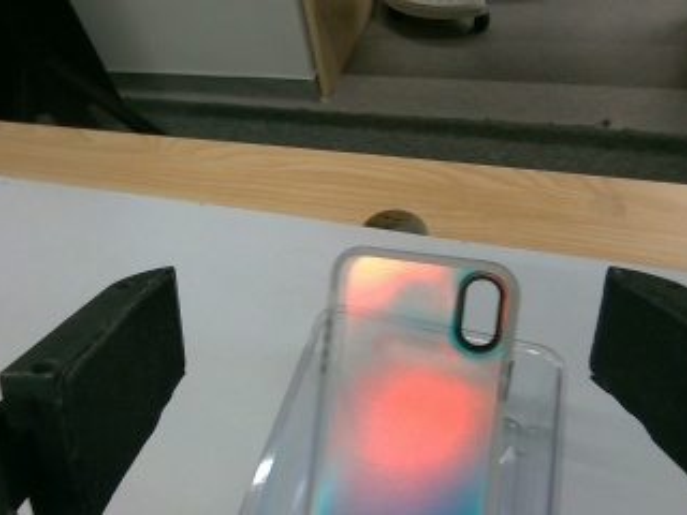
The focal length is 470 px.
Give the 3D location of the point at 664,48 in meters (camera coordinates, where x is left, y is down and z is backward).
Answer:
(-0.993, -0.648, -1.426)

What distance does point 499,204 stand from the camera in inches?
13.62

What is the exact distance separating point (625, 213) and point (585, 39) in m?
1.495

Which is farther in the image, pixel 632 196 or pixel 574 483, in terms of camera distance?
pixel 632 196

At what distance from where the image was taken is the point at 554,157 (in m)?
1.214

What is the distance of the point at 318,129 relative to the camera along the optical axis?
1.423 metres

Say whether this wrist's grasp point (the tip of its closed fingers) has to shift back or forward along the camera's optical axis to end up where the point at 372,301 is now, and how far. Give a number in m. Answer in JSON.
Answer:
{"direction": "forward", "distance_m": 0.078}

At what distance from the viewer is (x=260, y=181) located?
0.402m

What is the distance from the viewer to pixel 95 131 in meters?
0.485

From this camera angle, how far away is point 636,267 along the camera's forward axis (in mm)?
281

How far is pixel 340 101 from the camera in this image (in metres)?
1.488

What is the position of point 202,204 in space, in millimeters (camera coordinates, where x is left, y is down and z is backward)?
(108, -41, -360)

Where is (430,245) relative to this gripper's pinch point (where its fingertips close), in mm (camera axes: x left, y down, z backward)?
(-48, -14, -193)

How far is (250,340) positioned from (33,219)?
0.770 ft

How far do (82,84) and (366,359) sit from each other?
58.89 inches

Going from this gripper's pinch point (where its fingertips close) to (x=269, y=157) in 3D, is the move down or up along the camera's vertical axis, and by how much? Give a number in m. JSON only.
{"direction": "up", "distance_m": 0.096}

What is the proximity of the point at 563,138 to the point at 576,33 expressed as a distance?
548mm

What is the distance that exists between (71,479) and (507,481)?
20.4 centimetres

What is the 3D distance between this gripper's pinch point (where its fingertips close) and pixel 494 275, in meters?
0.080

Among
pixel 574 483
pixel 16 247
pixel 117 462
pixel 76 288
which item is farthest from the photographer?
pixel 16 247

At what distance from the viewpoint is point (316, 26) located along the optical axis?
1333 mm

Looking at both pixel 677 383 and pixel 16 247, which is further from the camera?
pixel 16 247

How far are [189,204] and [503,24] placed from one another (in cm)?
164.3

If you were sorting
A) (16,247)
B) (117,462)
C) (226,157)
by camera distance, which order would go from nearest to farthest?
(117,462), (16,247), (226,157)

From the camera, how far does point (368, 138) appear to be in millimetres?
1367

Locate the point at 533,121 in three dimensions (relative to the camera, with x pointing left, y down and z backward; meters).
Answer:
(-0.534, -0.384, -1.305)

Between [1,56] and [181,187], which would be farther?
[1,56]
